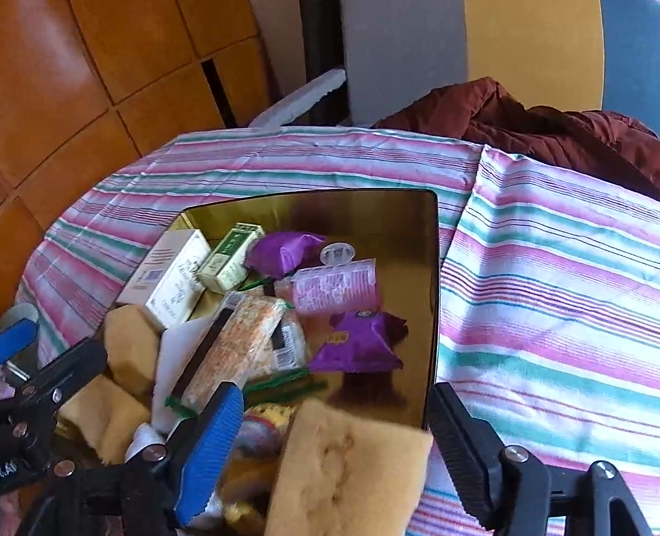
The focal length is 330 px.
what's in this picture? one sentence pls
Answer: A gold-coloured bin of packets, small boxes and sponge-like blocks sits on a striped cloth, with black gripper parts in the foreground.
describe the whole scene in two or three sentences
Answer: An open container with a shiny gold inside holds purple packets, small cartons, a clear-wrapped snack and some tan spongy pieces. It's on a surface covered by a pink, white and green striped cloth, with dark red fabric and orange-brown panels behind. Black gripper parts, some with blue pads, reach in from the bottom and left.
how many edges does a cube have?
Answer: A cube has 12 edges.
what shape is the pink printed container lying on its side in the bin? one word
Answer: Cylinder
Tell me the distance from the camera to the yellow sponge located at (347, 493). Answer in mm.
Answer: Somewhere near 107 mm.
